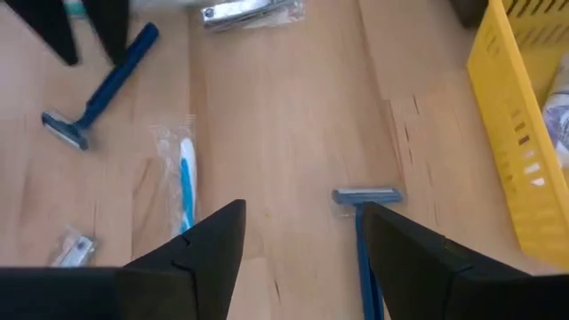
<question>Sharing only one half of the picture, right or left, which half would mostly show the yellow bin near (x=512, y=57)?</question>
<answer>right</answer>
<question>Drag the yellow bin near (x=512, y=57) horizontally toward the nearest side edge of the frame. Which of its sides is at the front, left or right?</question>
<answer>right</answer>
